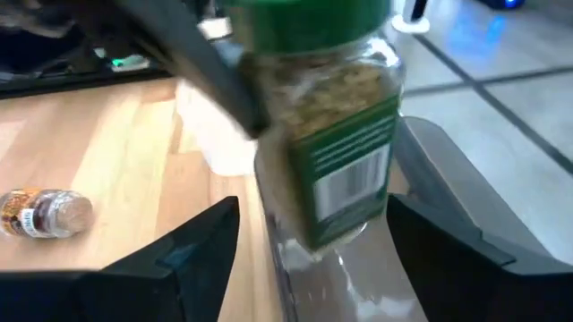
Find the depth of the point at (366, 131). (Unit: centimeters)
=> Somewhere near 10.1 centimeters.
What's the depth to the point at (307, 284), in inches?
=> That's 8.9 inches.
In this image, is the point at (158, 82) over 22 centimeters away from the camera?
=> Yes.
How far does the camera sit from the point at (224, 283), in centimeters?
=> Looks like 9.3 centimeters.
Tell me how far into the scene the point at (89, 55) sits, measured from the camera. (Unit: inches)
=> Looks like 16.7 inches.
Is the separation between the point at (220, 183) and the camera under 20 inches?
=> Yes.
